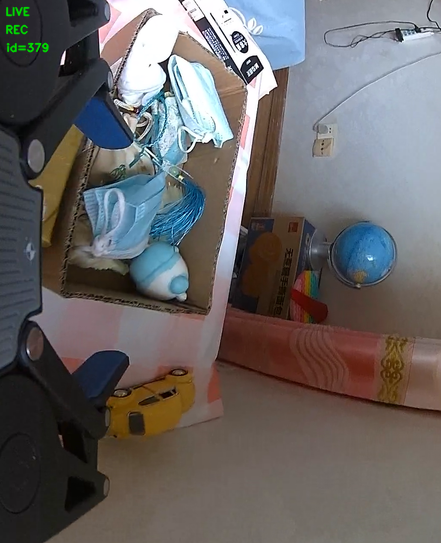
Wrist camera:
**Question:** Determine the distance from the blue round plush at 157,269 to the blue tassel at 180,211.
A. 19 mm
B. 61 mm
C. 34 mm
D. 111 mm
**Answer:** B

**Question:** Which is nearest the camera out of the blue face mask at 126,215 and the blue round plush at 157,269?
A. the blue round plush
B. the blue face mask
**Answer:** B

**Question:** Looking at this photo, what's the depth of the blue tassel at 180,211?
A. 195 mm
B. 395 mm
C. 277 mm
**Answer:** C

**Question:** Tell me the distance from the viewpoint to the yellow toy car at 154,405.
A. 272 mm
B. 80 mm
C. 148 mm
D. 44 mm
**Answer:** A

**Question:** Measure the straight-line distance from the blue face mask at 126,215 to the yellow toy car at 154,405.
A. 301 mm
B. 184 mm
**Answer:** B

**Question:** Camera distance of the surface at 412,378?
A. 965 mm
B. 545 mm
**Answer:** B

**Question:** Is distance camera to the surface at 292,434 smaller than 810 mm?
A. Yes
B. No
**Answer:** A

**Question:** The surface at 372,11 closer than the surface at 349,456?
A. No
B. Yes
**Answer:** A

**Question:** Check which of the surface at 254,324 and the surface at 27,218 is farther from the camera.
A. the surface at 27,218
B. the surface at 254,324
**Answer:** B

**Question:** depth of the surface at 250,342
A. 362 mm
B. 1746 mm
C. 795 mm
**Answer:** C

